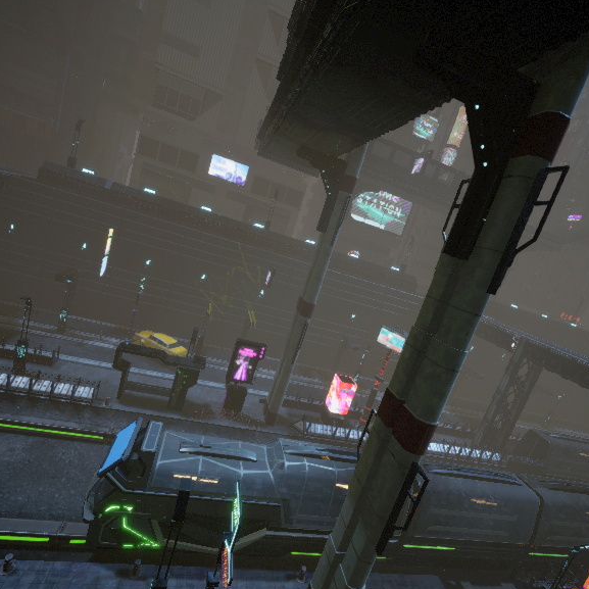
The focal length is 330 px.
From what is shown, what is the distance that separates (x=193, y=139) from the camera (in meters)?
45.2

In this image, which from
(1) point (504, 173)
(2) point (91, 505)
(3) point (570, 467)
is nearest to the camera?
(1) point (504, 173)

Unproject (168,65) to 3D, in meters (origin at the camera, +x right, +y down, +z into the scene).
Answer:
(-16.37, -29.72, 42.71)

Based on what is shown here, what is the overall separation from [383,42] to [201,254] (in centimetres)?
2806

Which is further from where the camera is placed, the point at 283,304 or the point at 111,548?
the point at 283,304

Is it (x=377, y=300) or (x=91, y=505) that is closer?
(x=91, y=505)

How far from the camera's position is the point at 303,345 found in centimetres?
3934

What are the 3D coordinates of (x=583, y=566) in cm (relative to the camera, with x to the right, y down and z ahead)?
(1749, 1647, 1982)

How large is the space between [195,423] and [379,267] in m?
27.3

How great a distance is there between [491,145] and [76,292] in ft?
119

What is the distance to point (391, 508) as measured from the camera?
34.3 ft

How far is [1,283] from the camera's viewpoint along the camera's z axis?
3129cm

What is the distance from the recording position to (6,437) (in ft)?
59.2

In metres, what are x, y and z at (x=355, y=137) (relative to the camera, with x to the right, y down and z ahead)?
(3.21, -8.27, 17.38)

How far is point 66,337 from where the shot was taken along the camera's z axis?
28528 mm

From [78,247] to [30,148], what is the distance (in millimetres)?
20701

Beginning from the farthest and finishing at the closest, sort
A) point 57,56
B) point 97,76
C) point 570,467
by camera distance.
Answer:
1. point 97,76
2. point 57,56
3. point 570,467

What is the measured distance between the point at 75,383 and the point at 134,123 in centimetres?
5148

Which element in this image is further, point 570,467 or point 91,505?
point 570,467

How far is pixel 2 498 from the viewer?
48.6ft

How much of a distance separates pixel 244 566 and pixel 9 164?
50.4 m

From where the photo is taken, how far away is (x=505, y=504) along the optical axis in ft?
60.0

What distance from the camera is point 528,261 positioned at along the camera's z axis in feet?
182
